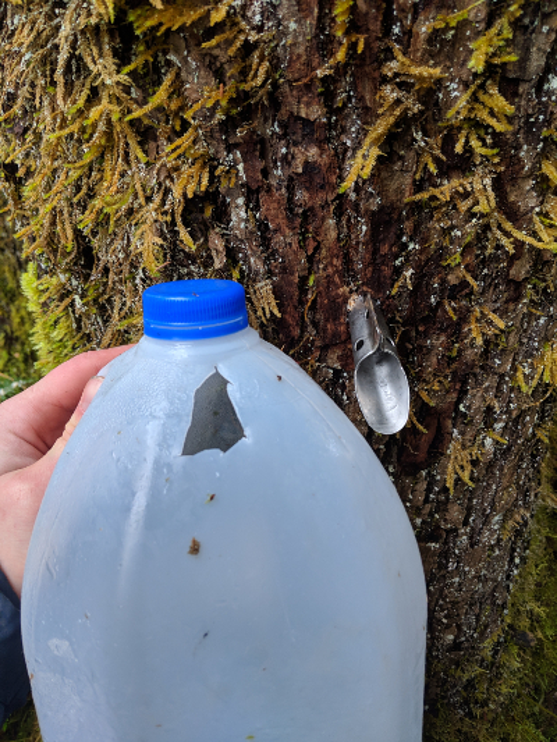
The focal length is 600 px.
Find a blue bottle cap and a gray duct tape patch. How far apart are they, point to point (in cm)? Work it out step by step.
Blue bottle cap: at (194, 309), depth ≈ 22.9 cm
Gray duct tape patch: at (212, 418), depth ≈ 22.7 cm
Gap in the image plane ≈ 4.2 cm
Depth gap = 22.9 − 22.7 = 0.2 cm
Distance = √(gap in the image plane² + depth gap²) = √(4.2² + 0.2²) = 4.2 cm
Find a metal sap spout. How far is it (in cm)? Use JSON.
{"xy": [378, 368], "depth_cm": 28.0}
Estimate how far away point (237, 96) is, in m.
0.260
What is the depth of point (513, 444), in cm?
33.3
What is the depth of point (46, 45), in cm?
28.6
